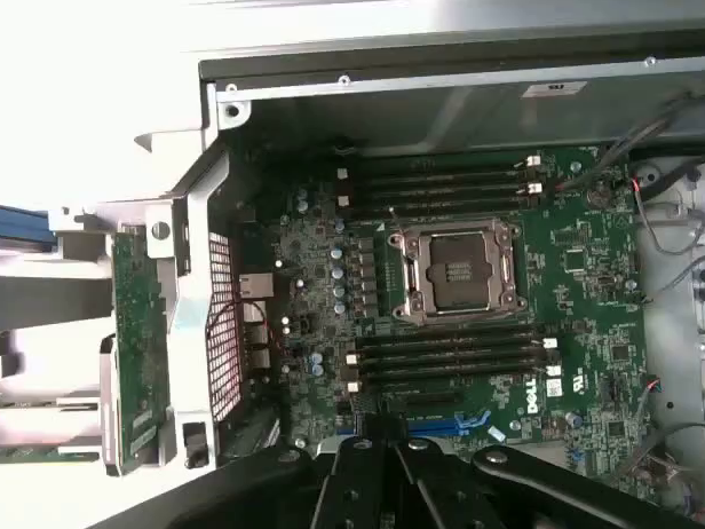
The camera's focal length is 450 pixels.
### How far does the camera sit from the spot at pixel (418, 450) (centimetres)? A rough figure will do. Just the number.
11

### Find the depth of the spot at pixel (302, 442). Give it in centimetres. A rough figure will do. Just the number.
34

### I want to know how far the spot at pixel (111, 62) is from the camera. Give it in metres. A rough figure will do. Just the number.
0.20

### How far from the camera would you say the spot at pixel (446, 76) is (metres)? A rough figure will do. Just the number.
0.21

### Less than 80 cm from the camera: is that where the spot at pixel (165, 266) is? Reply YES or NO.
YES

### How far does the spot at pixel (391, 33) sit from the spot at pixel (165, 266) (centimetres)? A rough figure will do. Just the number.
24

